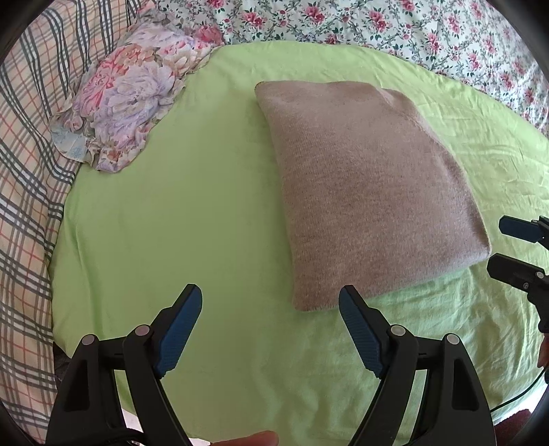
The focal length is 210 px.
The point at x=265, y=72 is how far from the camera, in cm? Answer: 32.6 cm.
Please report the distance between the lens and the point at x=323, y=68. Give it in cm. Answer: 31.7 cm.
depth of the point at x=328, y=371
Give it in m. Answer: 0.146 m.
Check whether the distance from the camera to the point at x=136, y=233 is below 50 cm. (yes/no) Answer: Yes.
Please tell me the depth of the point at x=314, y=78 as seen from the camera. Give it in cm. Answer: 30.8 cm.
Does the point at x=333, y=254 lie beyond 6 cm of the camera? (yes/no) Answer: Yes.
